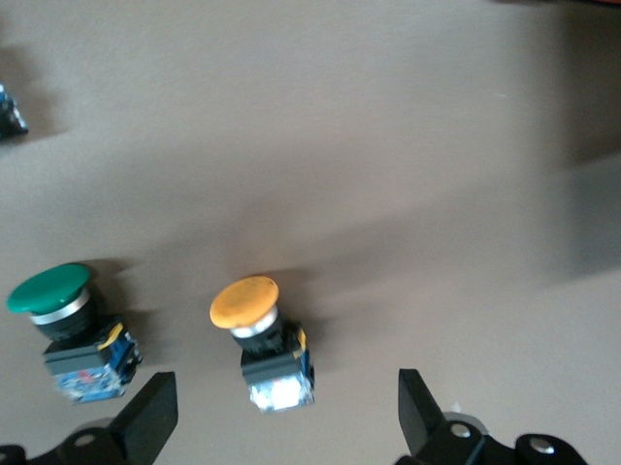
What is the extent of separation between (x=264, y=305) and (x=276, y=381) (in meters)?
0.048

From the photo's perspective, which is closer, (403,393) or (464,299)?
(403,393)

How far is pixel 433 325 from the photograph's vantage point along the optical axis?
0.759ft

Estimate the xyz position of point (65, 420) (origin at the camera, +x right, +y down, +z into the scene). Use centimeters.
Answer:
(-17.6, 13.1, 26.5)

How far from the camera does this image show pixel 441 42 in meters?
0.168

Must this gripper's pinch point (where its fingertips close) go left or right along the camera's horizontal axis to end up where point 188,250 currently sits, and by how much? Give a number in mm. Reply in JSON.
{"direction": "left", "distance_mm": 60}

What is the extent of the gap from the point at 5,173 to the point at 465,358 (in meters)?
0.285

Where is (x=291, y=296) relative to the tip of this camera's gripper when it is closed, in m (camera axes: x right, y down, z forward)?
(-0.003, -0.026, 0.060)

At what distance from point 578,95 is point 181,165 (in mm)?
197

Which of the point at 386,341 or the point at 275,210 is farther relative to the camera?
the point at 386,341

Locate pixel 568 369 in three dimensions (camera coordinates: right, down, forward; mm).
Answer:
(168, 88, 247)

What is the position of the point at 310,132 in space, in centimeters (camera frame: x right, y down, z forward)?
(-0.2, -5.1, 18.5)

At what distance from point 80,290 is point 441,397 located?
0.235m

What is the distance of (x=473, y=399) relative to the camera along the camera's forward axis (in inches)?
10.11

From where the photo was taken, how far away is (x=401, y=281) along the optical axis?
0.718ft

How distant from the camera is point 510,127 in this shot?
0.604ft

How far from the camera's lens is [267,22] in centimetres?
16.5

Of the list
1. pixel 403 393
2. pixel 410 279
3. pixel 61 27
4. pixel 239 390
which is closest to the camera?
pixel 403 393

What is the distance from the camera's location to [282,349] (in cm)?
20.9

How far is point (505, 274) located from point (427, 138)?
95 mm

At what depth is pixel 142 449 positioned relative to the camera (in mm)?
119

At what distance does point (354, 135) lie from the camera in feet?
0.607

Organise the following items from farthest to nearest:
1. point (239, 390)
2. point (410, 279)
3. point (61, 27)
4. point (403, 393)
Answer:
point (239, 390) > point (410, 279) > point (61, 27) > point (403, 393)

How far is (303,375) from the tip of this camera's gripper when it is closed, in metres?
0.048

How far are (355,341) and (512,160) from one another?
0.137 meters

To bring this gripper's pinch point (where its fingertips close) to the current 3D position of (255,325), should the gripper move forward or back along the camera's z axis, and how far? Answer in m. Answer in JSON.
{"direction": "forward", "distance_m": 0.031}

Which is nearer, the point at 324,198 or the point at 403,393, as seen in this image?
the point at 403,393
